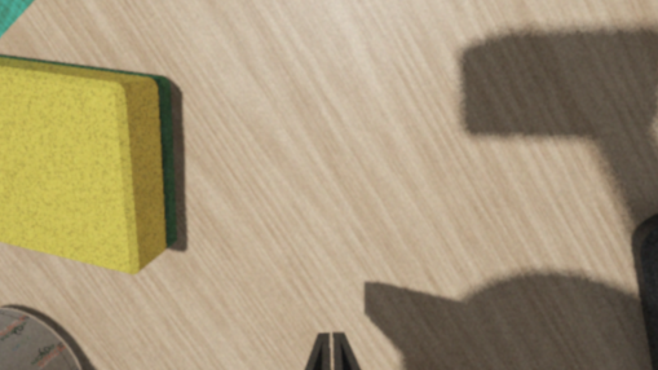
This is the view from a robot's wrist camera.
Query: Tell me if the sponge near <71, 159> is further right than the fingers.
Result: no
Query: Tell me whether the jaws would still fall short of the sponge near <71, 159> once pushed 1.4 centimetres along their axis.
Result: yes
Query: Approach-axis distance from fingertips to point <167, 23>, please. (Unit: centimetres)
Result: 4.9 centimetres
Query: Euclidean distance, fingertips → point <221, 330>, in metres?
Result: 0.074 metres
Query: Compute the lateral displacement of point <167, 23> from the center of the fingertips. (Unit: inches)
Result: 2.1 inches to the left
